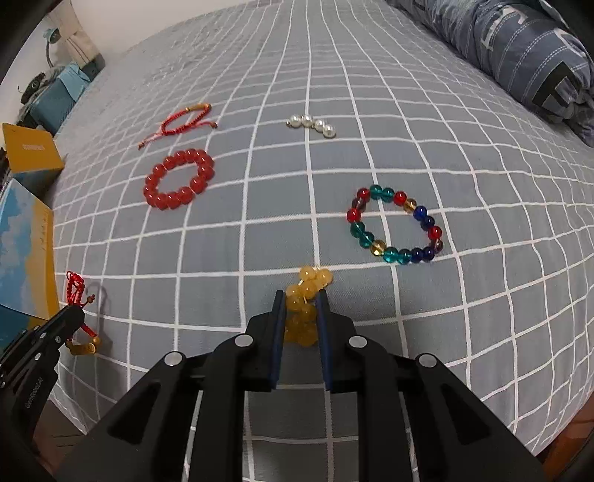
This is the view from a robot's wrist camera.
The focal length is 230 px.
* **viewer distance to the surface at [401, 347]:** 11.5 centimetres
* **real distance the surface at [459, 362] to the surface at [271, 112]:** 26.7 centimetres
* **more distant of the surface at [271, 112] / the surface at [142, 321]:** the surface at [271, 112]
